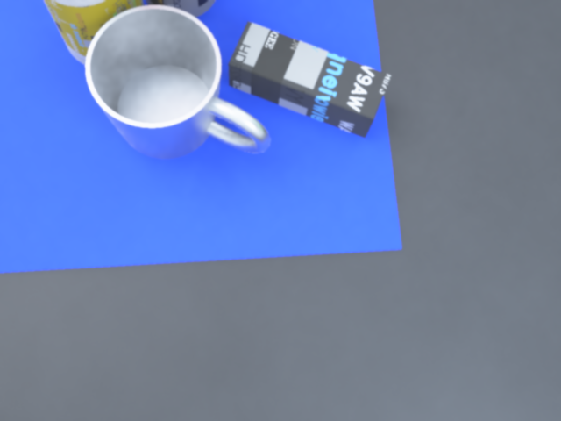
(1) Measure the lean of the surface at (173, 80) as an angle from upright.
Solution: roughly 90 degrees
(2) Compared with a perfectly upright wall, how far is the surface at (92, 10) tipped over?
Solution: roughly 0 degrees
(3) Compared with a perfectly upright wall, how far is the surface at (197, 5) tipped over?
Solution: roughly 0 degrees
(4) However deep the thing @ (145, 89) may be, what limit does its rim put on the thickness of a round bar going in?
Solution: roughly 7.1cm
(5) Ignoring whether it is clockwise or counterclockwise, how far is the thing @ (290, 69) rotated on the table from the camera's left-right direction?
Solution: roughly 21 degrees
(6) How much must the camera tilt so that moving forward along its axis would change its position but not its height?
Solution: roughly 75 degrees
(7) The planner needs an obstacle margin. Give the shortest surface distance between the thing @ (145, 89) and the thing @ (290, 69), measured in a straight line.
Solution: roughly 1.0cm
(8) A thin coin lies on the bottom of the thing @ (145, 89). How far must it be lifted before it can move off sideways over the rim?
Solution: roughly 6.1cm
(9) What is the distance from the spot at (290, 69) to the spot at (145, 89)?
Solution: roughly 9.7cm
